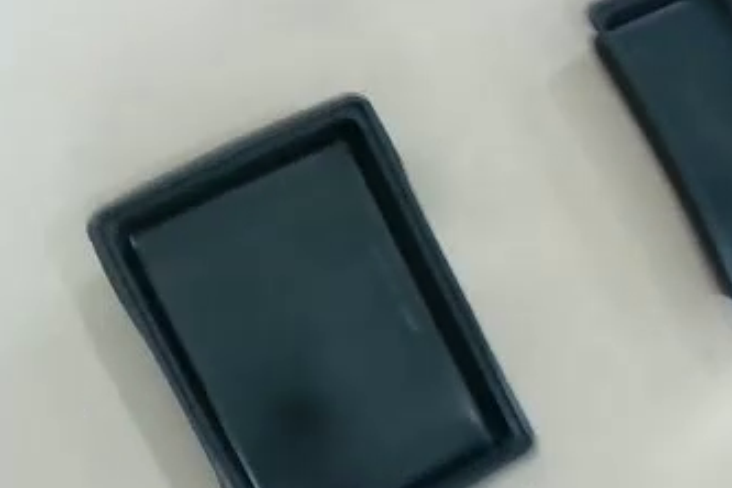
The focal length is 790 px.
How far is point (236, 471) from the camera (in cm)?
34.6
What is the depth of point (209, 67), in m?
0.372
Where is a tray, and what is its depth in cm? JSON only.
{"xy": [284, 280], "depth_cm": 37.0}
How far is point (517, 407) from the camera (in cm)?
35.6
